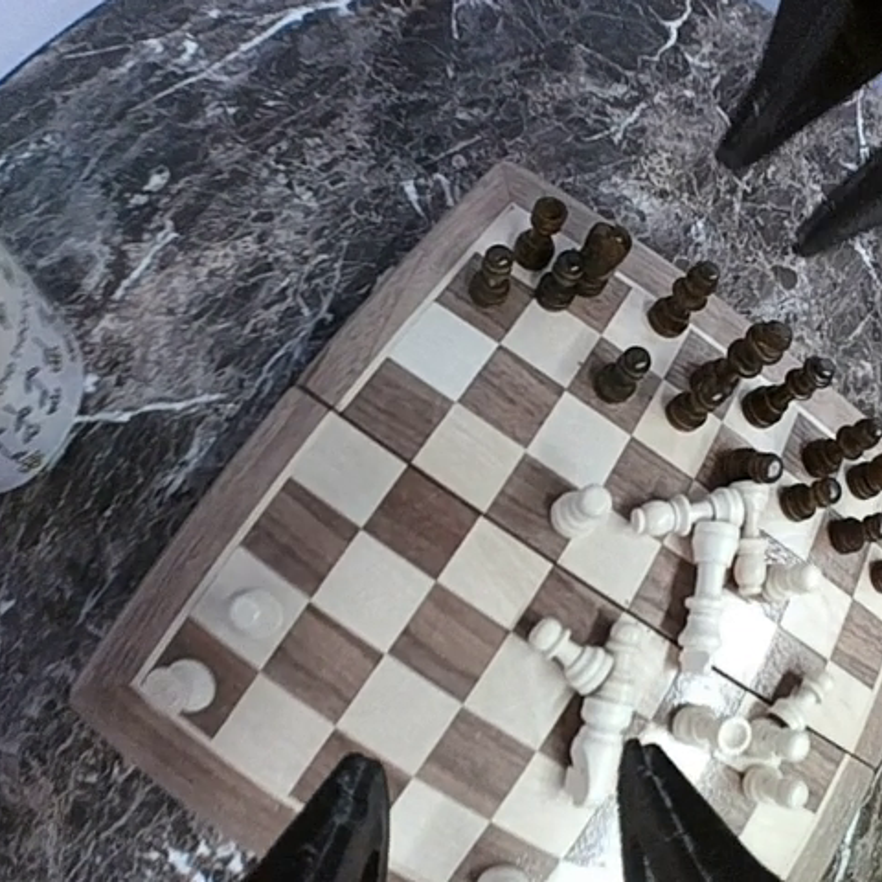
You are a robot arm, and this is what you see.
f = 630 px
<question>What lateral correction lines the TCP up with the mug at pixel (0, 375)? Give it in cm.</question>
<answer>left 16.1 centimetres</answer>
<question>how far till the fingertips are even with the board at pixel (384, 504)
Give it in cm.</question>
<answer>12.3 centimetres</answer>
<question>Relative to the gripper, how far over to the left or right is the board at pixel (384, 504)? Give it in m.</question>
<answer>left 0.039 metres</answer>
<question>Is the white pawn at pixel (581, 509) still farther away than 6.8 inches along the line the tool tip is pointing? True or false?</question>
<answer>false</answer>
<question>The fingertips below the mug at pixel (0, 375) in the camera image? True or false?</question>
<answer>true</answer>
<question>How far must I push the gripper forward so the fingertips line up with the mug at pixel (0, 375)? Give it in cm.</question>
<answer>9.2 centimetres</answer>
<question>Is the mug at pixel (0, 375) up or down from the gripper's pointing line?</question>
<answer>up</answer>
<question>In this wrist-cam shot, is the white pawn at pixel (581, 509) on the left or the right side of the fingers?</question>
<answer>right</answer>
